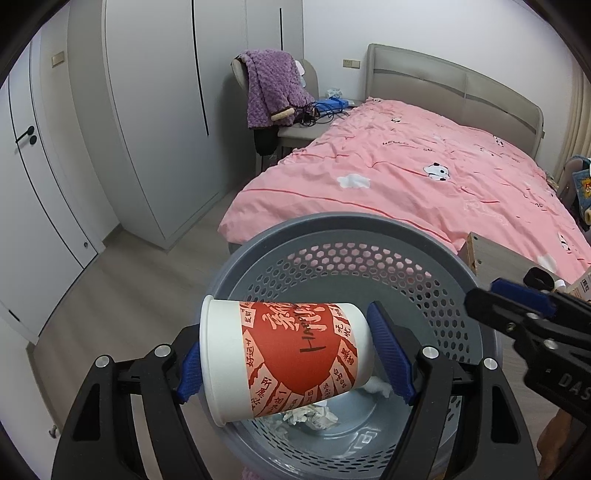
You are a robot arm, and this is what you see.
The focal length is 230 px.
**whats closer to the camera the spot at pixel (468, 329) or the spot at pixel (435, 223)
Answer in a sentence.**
Between the spot at pixel (468, 329) and the spot at pixel (435, 223), the lens is nearest to the spot at pixel (468, 329).

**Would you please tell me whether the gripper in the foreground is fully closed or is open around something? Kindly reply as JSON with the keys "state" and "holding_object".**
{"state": "open around an object", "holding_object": true}

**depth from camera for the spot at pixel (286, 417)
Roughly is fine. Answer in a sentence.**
The estimated depth of the spot at pixel (286, 417) from the camera is 0.26 meters.

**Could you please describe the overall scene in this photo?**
This is a bedroom with a bed, pale wardrobes, a chair with a purple cloth draped over it, and a light wood-look floor. In the foreground, a black gripper with blue pads holds a paper cup sideways over a grey perforated bin. Some crumpled white paper or tissue lies inside the bin.

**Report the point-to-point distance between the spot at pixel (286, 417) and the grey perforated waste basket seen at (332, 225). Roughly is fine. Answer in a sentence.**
A straight line from the spot at pixel (286, 417) to the grey perforated waste basket seen at (332, 225) would be 0.27 meters long.

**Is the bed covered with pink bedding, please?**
Yes, it is pink.

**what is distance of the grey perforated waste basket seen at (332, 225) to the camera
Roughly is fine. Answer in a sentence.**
The grey perforated waste basket seen at (332, 225) sits 0.25 meters from the camera.

